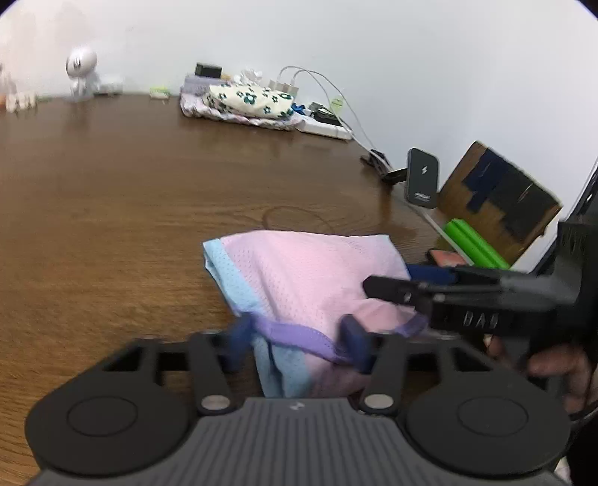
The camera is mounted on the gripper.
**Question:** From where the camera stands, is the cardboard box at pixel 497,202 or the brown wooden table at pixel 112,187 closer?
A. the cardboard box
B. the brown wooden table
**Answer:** B

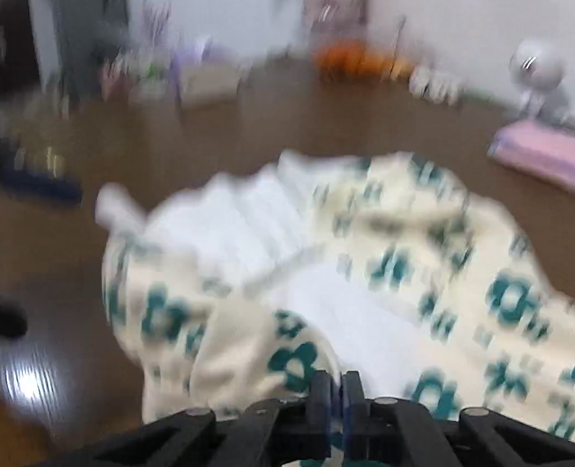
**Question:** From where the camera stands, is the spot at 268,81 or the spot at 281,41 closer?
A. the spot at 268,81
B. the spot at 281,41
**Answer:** A

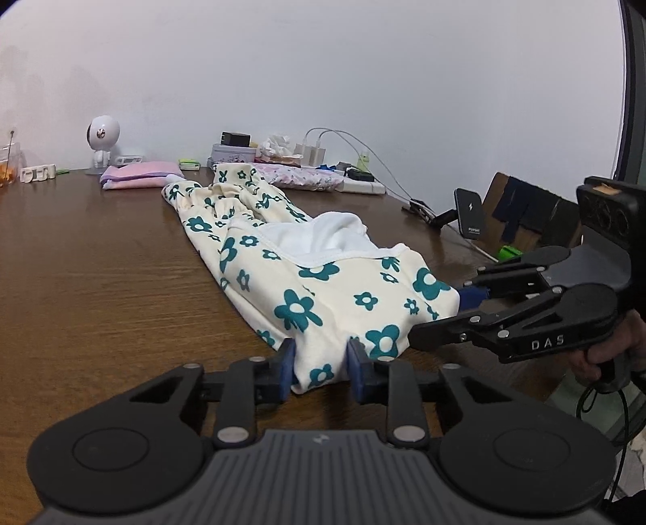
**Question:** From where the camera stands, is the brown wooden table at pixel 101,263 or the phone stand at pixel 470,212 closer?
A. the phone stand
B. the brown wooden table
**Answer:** B

